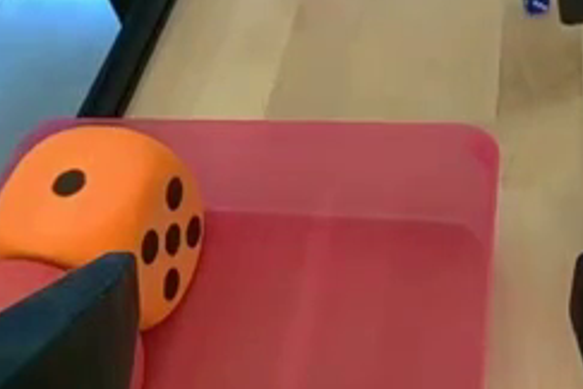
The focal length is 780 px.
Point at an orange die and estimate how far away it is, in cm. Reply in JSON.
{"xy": [101, 190], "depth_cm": 36.4}
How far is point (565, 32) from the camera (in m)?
0.486
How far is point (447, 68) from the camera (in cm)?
48.8
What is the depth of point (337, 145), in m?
0.427
